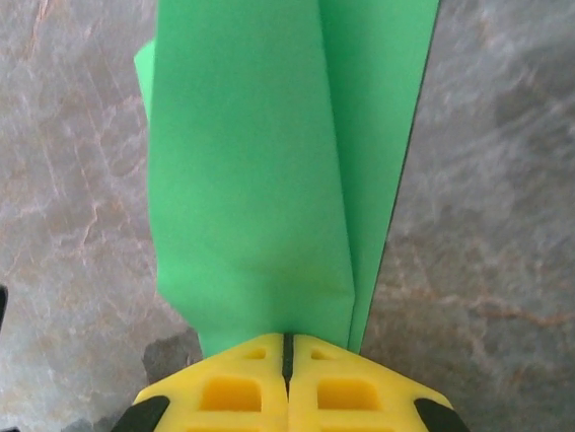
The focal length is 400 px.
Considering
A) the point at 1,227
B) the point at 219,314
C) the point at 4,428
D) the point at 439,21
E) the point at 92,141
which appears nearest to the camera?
the point at 439,21

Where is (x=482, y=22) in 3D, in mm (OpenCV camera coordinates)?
(30, -30, 60)

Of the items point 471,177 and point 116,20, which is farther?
point 116,20

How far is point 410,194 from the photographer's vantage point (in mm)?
73

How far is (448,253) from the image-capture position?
0.07 metres

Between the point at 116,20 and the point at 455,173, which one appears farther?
the point at 116,20

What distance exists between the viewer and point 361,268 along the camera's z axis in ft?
0.27

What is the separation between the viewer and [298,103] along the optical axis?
0.252 feet

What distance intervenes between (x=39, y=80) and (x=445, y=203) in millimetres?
141

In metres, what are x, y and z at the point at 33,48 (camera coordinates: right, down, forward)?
(-0.087, -0.058, 0.134)

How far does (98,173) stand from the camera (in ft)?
0.42

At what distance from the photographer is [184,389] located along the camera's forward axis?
0.07 meters

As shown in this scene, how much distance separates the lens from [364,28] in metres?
0.07

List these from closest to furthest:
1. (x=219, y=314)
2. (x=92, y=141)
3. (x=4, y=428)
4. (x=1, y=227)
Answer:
(x=219, y=314) < (x=92, y=141) < (x=1, y=227) < (x=4, y=428)

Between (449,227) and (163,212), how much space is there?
73mm

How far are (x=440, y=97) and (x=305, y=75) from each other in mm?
25

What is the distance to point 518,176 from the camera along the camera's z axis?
0.06m

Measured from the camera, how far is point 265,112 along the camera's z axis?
3.18 inches

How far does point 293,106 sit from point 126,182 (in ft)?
0.22

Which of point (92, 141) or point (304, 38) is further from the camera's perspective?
point (92, 141)

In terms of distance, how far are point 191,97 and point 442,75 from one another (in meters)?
0.05

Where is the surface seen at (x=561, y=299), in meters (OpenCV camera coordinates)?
(0.044, 0.013, 0.063)

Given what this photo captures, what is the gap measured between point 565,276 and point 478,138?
2.6cm
